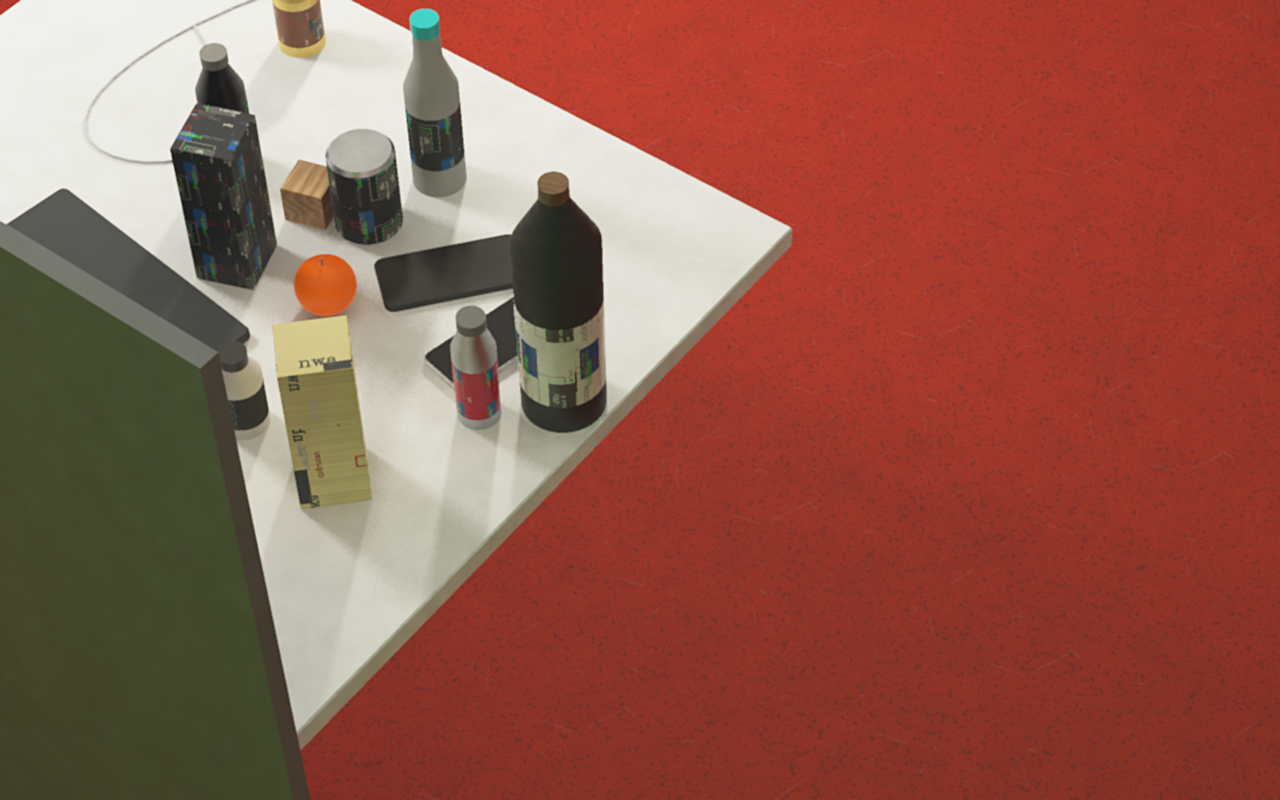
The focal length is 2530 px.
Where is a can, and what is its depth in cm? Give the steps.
Position in the image: (364, 186)
Endpoints: (356, 129), (373, 244)
Apparent size = sqrt((373 - 356)^2 + (244 - 129)^2) = 116 px
Physical size: about 12.5 cm
Depth = focal length * physical size / apparent size = 2530 * 12.5 / 116 = 272.6 cm
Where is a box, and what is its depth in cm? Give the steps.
Position in the image: (224, 195)
Endpoints: (181, 203), (267, 189)
Apparent size = sqrt((267 - 181)^2 + (203 - 189)^2) = 87 px
Physical size: about 9.2 cm
Depth = focal length * physical size / apparent size = 2530 * 9.2 / 87 = 267.5 cm
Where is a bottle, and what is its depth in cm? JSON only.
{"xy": [244, 391], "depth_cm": 249.1}
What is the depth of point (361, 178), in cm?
263.6
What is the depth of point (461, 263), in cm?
268.9
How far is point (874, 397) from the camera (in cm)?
336.4
